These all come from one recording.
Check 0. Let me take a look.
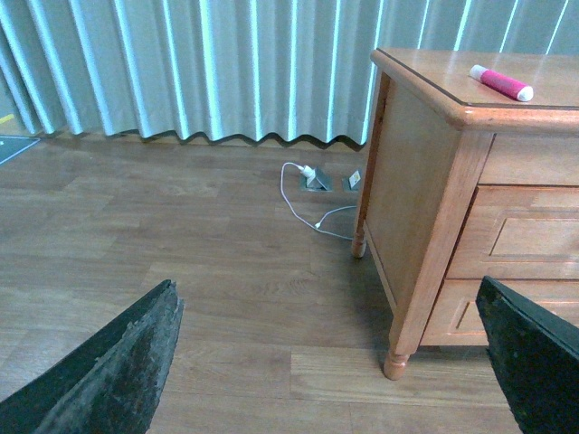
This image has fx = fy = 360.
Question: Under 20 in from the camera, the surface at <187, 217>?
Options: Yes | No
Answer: No

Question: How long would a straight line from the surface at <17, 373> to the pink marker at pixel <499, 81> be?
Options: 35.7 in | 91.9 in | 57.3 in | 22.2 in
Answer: 35.7 in

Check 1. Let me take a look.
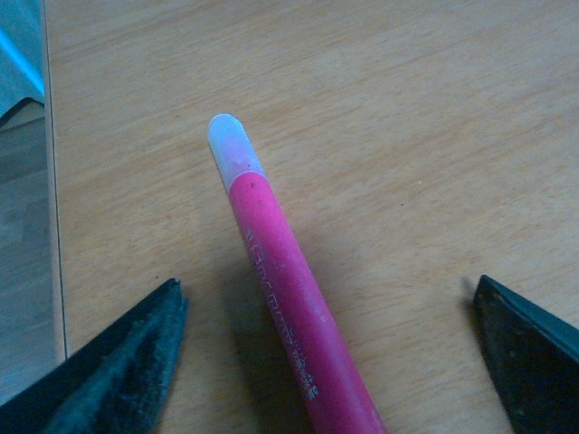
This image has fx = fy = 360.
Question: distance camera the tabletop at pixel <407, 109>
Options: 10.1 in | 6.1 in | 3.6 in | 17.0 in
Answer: 6.1 in

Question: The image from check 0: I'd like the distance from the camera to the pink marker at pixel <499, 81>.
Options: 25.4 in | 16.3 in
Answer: 16.3 in

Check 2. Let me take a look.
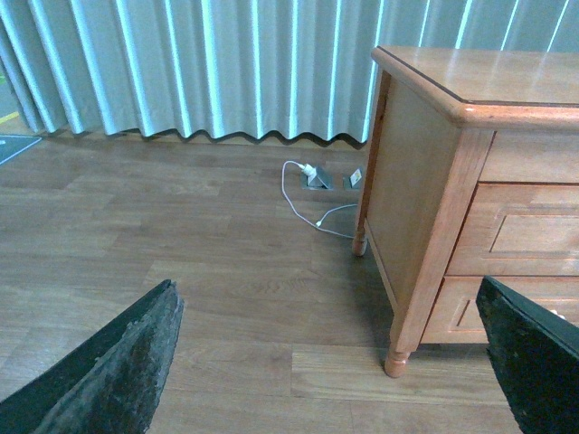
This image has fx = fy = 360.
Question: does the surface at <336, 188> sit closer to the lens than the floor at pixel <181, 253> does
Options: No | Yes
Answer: No

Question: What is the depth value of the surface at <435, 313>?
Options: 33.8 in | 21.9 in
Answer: 21.9 in

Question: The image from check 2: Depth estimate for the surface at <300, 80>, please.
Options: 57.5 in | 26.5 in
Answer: 57.5 in

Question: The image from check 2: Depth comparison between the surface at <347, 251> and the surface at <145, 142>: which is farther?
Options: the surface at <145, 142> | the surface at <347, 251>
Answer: the surface at <145, 142>

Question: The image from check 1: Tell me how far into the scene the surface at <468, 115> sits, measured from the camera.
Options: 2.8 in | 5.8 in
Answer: 5.8 in

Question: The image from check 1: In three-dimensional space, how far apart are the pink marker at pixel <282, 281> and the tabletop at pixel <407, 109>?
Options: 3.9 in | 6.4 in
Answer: 3.9 in

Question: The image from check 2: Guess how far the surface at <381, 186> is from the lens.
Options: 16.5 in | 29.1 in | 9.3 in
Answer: 29.1 in

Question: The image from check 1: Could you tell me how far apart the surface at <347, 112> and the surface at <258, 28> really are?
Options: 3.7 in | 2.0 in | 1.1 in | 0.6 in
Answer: 3.7 in

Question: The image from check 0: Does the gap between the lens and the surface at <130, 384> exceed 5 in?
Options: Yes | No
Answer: No

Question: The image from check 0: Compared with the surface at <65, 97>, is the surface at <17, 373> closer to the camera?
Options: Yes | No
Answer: Yes

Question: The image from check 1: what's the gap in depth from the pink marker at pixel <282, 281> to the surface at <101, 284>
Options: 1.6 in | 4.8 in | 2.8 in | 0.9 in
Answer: 0.9 in

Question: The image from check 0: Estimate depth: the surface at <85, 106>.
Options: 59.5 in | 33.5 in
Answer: 59.5 in

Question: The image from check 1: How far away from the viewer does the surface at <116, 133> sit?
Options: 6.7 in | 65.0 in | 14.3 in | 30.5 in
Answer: 6.7 in

